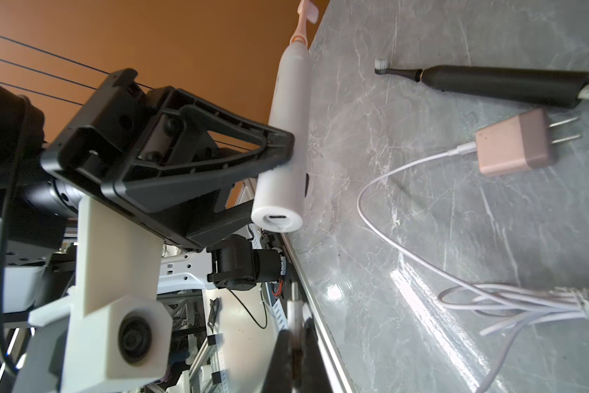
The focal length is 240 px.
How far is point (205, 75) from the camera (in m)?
0.517
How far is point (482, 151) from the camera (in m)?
0.216
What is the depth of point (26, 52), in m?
0.398
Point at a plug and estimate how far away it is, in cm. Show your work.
Pixel: (514, 143)
Opposite edges: (523, 113), (533, 169)
Apparent size = √((533 - 523)² + (169 - 113)²) = 57 px
Actual size ≈ 4.4 cm
Depth = focal length · actual size / apparent size = 240 · 4.4 / 57 = 18.5 cm
